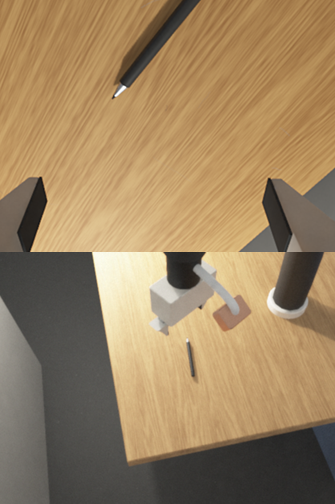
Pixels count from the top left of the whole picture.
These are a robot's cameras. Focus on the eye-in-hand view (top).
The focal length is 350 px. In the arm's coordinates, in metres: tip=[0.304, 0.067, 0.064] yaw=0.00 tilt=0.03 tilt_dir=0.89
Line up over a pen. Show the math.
Pen: at (166, 31)
Going straight down, the gripper lands at: (152, 80)
Error right in the picture ≈ 0.008 m
Error up in the picture ≈ 0.036 m
Picture right, in the arm's axes = (cos(yaw), sin(yaw)) = (cos(0.00), sin(0.00)) = (1.000, 0.000)
Picture up, in the arm's axes = (-sin(yaw), cos(yaw)) = (0.000, 1.000)
Move = error right · picture right + error up · picture up = 0.008 · (1.000, 0.000) + 0.036 · (0.000, 1.000) = (0.008, 0.036) m
Goal = tip + move = (0.304, 0.067) + (0.008, 0.036) = (0.312, 0.103) m
Length of the move = √(0.008² + 0.036²) = 0.037 m
Already lined up (within 0.02 m)? 0.037 ≥ 0.02, so no
